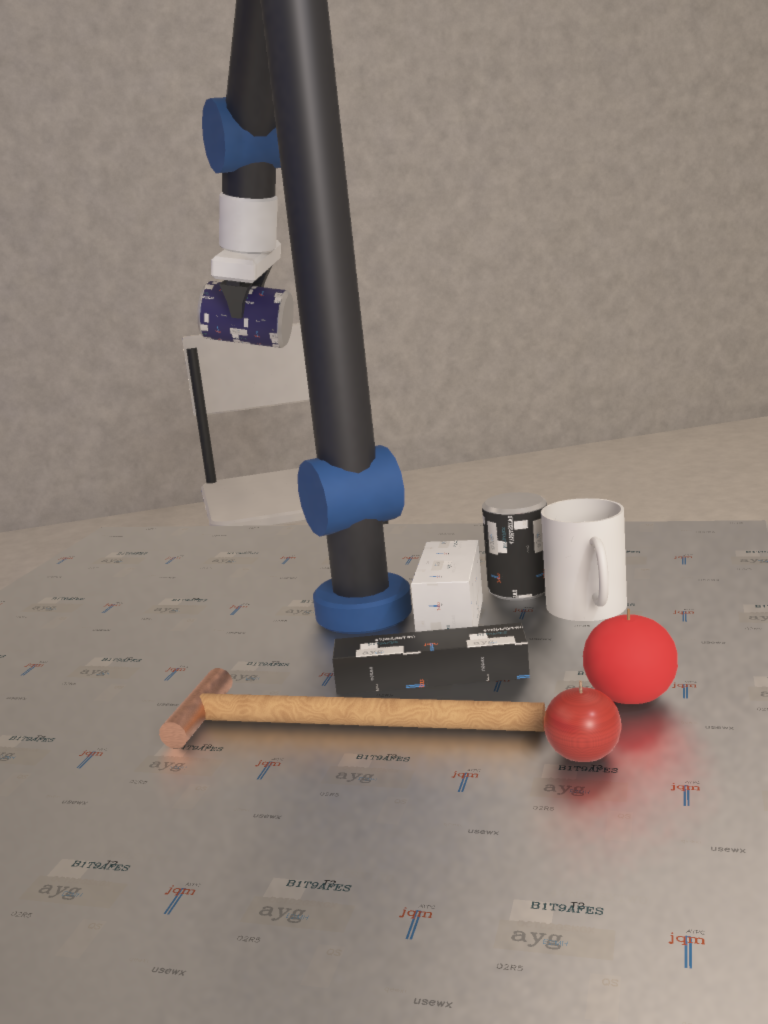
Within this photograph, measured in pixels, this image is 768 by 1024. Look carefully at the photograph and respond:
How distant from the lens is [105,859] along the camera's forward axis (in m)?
0.786

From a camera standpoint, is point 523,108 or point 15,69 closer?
point 15,69

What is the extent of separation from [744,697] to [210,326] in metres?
0.783

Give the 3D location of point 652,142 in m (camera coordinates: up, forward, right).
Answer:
(1.556, 4.393, 1.131)

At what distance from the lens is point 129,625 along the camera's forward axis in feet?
4.063

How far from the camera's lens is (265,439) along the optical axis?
4359mm

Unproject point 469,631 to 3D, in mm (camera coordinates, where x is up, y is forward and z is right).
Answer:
(-118, 1030, 84)

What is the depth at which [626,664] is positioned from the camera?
899 mm

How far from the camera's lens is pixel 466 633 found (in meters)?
1.026

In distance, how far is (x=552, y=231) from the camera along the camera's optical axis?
14.429 ft

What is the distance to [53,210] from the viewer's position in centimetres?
394.9

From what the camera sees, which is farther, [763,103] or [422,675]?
[763,103]

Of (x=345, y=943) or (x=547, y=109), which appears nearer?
(x=345, y=943)

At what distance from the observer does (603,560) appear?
3.498 feet

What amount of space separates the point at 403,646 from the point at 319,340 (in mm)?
327

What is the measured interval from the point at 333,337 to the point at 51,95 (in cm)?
329.9

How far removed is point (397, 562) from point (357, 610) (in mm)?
232

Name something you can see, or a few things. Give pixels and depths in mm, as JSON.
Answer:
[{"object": "hammer", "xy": [341, 711], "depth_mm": 938}, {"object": "can", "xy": [514, 545], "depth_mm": 1172}]
